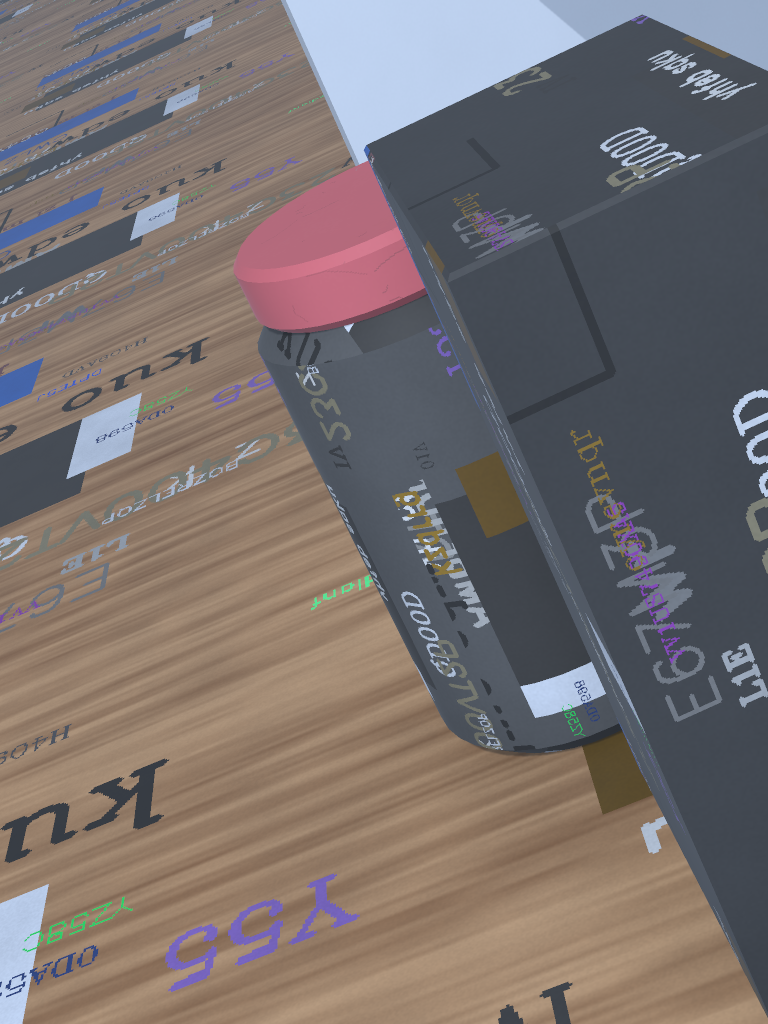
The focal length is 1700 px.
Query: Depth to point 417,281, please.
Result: 13.2 inches
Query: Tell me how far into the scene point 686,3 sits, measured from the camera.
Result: 22.7 inches
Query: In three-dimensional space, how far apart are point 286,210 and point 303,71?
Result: 35.0 inches
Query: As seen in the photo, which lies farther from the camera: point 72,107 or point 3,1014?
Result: point 72,107
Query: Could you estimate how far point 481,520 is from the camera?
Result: 13.9 inches
